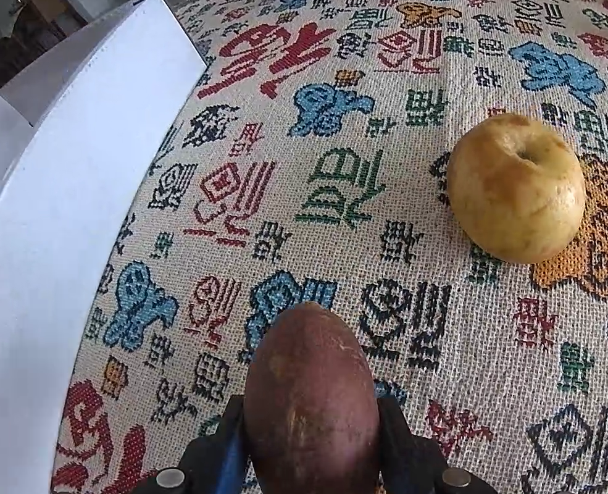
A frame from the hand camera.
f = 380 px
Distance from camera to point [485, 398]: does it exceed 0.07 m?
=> yes
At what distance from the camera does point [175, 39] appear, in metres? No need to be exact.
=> 0.29 m
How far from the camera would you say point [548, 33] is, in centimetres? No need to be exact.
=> 24 cm
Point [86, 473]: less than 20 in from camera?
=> yes
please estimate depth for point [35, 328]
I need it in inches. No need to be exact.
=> 8 in
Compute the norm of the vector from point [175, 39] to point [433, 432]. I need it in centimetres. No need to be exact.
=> 35 cm
